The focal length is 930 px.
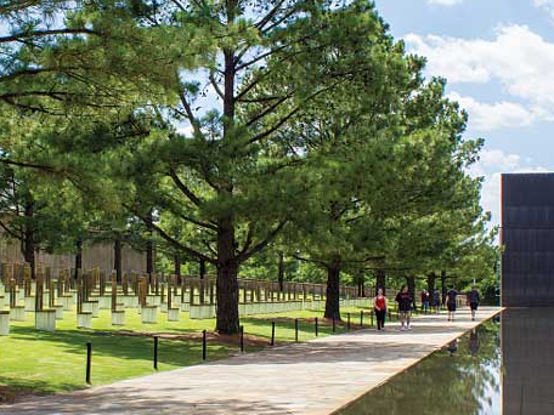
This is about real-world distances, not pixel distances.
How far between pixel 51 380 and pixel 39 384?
483mm

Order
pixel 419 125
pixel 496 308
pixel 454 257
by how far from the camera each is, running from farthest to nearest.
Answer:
pixel 496 308, pixel 454 257, pixel 419 125

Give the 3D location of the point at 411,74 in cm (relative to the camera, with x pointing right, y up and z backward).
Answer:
(446, 445, -3201)

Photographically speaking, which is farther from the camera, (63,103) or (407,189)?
(407,189)

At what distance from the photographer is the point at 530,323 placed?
4658cm

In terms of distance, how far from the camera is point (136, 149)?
879 inches

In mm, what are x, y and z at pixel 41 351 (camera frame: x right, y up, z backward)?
(-4637, -2841, -18062)

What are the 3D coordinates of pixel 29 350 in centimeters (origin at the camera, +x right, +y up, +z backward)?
(-488, -282, -1806)

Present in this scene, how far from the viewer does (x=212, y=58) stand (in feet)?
44.3

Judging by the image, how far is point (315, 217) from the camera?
2288 centimetres

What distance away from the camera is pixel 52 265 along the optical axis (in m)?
48.9

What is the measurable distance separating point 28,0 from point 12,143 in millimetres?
4840

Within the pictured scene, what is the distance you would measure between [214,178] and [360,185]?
362 cm

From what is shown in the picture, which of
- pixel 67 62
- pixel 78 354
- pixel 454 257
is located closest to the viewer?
pixel 67 62

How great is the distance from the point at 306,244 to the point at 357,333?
8.78 m

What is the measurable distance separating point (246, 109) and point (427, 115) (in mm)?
10995

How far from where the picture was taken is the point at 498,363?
20400mm

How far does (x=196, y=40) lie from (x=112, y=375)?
6435 mm

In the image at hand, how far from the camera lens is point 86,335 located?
878 inches

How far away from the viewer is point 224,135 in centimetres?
2251

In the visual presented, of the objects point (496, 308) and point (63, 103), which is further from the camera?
point (496, 308)

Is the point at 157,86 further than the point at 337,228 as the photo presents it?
No

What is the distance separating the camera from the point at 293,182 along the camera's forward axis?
22103mm
